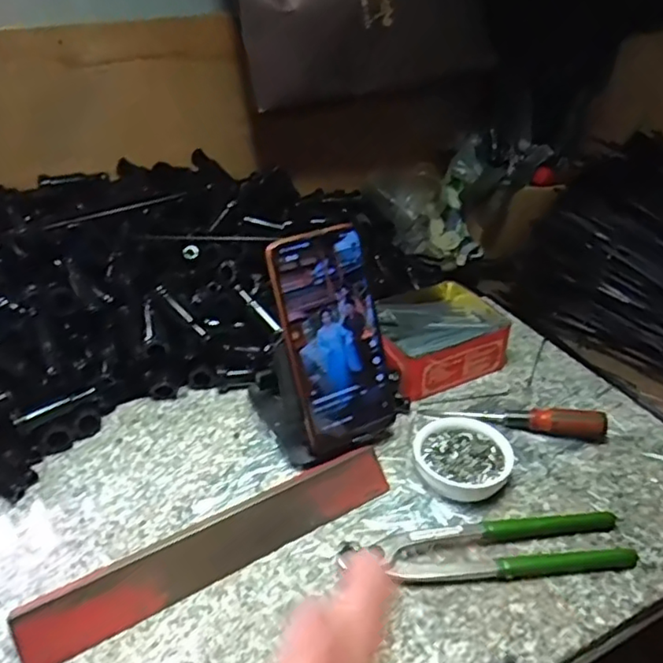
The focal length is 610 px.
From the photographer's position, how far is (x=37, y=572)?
413mm

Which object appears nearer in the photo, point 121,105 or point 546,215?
point 121,105

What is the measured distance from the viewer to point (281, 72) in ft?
2.10

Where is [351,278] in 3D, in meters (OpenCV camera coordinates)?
(0.016, -0.041, 0.475)

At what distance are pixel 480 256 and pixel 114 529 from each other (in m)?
0.57

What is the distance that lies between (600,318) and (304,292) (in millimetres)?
399

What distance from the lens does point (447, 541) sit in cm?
43.2

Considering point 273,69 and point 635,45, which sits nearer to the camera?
point 273,69

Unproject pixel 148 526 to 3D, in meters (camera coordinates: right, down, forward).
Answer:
(-0.133, 0.141, 0.444)

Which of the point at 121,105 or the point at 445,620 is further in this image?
the point at 121,105

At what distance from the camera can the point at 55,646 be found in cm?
35.3

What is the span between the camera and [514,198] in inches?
30.49

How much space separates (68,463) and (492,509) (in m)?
0.34

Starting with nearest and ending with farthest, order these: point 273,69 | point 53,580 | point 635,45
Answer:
point 53,580, point 273,69, point 635,45

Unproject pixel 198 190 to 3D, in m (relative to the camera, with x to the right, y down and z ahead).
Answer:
(-0.153, -0.161, 0.704)

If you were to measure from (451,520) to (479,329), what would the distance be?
0.22 metres

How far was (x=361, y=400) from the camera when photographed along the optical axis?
0.49m

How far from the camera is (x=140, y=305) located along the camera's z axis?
0.56 m

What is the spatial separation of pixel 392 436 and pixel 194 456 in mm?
167

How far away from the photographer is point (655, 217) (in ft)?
2.26

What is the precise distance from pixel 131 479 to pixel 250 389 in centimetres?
13.1

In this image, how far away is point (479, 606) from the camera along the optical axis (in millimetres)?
394

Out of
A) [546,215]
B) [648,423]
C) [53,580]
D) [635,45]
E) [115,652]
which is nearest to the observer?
[115,652]
